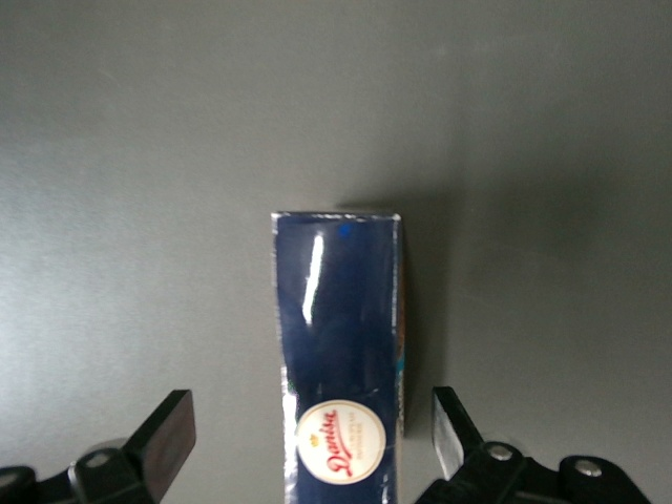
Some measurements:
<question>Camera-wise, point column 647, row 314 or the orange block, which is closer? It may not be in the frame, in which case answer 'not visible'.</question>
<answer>not visible</answer>
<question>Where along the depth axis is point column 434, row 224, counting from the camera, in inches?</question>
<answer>9.7in.</answer>
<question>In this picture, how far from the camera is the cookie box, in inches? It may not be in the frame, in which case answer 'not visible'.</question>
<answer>6.7in.</answer>
